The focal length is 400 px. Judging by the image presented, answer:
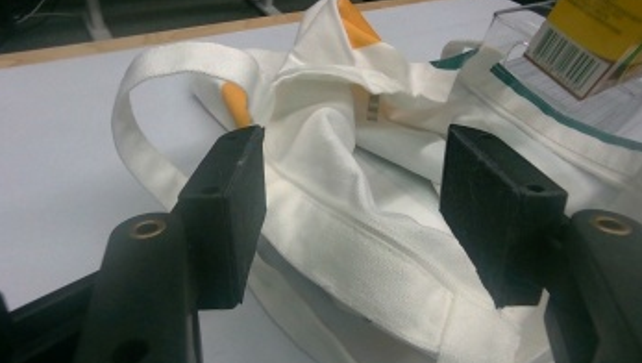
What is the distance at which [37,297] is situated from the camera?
0.209 m

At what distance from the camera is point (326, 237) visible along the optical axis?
0.164 metres

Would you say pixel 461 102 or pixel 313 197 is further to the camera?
pixel 461 102

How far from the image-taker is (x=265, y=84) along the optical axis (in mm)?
208

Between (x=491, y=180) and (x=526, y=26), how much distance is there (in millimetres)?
394

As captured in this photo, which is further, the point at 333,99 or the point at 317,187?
the point at 333,99

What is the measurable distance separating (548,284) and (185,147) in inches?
10.60

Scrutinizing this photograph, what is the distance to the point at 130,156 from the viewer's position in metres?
0.203

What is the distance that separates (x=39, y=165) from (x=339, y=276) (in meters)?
0.228

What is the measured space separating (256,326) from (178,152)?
143 millimetres

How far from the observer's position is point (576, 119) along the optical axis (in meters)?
0.325

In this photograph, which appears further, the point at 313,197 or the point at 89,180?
the point at 89,180

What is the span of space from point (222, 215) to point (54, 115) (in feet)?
0.956

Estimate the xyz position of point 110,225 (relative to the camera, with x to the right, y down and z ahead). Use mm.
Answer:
(-127, 26, 244)

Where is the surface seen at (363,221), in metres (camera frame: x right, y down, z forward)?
(0.016, 0.015, 0.155)

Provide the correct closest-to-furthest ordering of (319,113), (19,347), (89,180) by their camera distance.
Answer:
(19,347), (319,113), (89,180)

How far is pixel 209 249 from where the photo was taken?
0.080 meters

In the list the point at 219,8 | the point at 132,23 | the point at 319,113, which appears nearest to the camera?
the point at 319,113

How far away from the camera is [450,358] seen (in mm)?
134

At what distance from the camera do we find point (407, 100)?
27.9 cm

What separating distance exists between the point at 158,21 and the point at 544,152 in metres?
1.761

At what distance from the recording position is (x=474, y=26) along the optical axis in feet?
1.849

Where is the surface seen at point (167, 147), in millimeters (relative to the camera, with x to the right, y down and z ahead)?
(-113, -25, 297)
